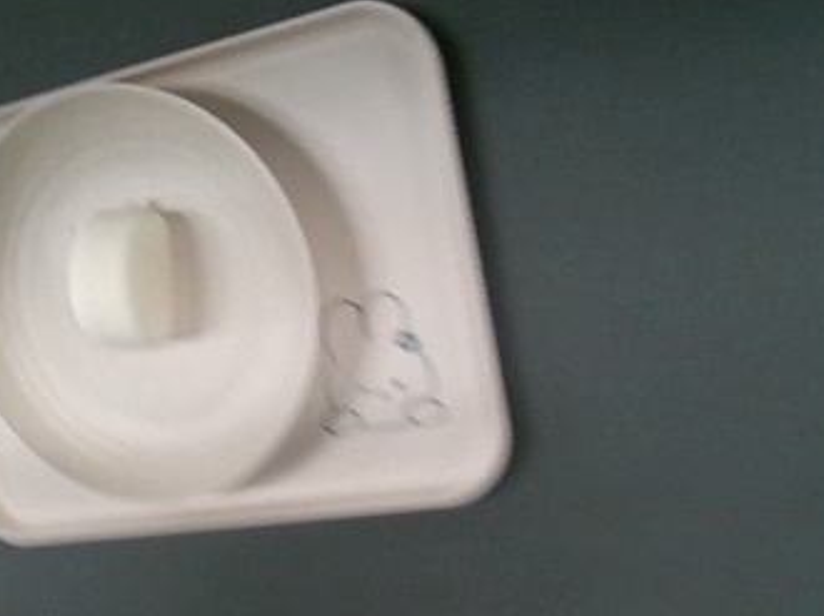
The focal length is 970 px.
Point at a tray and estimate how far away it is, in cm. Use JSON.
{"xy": [420, 230], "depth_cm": 40.9}
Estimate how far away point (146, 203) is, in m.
0.447
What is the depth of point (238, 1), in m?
0.415
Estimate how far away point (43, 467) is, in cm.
50.4
